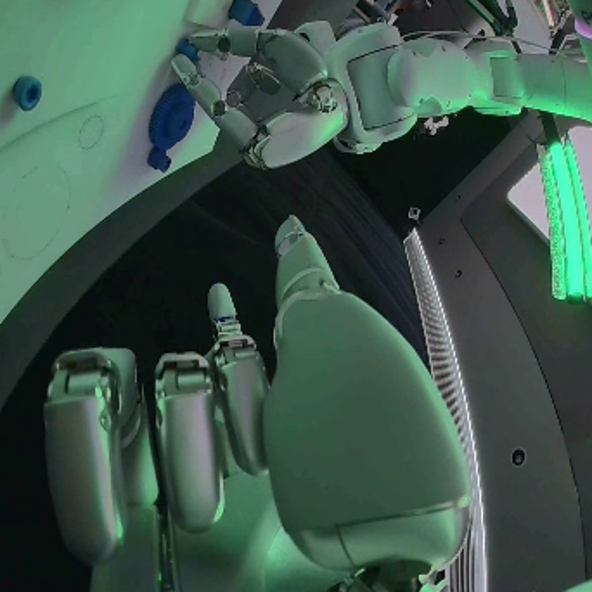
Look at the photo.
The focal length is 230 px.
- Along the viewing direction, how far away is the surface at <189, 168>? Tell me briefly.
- Roughly 1.2 feet from the viewpoint.
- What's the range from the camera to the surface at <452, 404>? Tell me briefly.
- Approximately 5.3 feet.
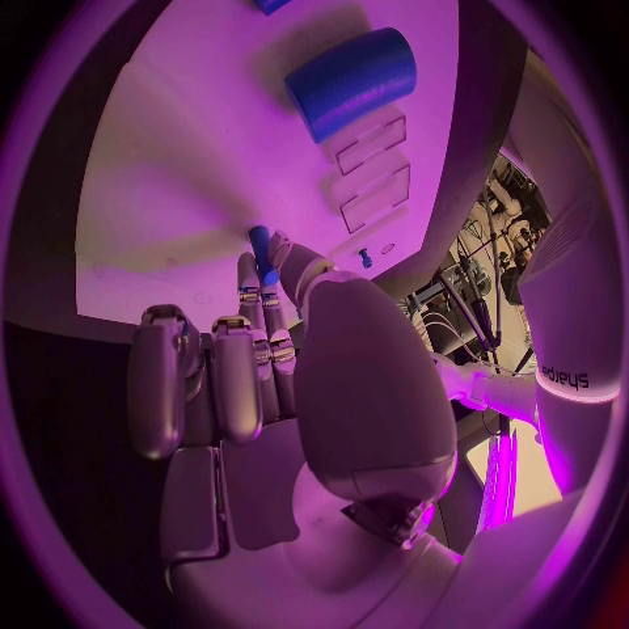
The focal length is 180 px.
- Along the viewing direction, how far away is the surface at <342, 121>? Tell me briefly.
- Roughly 0.2 feet from the viewpoint.
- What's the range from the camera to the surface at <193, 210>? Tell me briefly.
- Approximately 0.3 feet.
